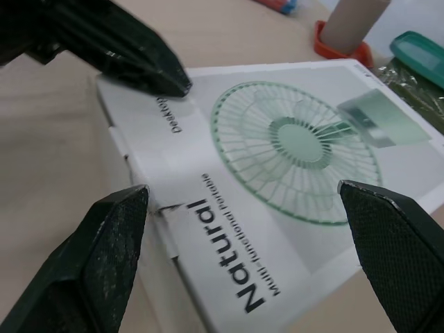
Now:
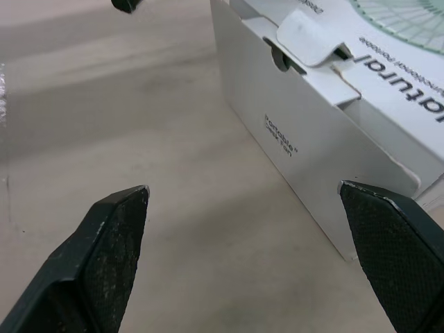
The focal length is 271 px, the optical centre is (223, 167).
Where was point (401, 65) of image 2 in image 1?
[230, 217]
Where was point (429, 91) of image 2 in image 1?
[242, 255]
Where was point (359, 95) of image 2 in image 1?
[176, 253]
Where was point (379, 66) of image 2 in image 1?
[208, 217]
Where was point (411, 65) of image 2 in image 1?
[239, 216]
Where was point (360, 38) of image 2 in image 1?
[203, 175]
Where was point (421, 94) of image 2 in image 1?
[235, 257]
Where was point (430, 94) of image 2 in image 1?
[243, 258]
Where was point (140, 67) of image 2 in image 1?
out of view
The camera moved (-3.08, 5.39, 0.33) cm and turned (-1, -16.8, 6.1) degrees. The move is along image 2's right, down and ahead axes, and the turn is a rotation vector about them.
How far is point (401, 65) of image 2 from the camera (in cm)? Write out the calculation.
Same point in image 1: (230, 217)
Lens distortion: small
With the camera's turn undone = (230, 217) rotated by (1, 16.8, -6.1) degrees = (318, 209)
Disparity in y = 209 − 65 = 144 px
Pixels from centre = 209 − 167 = 42 px
Depth = (focal length × move down − pixels from centre × move ahead) ÷ disparity = (271 × 5.39 − 42 × 0.33) ÷ 144 = (1460.69 − 13.86) ÷ 144 = 1446.83 ÷ 144 = 10.0 cm
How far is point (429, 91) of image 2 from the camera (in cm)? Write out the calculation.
Same point in image 1: (242, 255)
Lens distortion: small
With the camera's turn undone = (242, 255) rotated by (1, 16.8, -6.1) degrees = (335, 249)
Disparity in y = 249 − 91 = 158 px
Pixels from centre = 249 − 167 = 82 px
Depth = (focal length × move down − pixels from centre × move ahead) ÷ disparity = (271 × 5.39 − 82 × 0.33) ÷ 158 = (1460.69 − 27.06) ÷ 158 = 1433.63 ÷ 158 = 9.1 cm
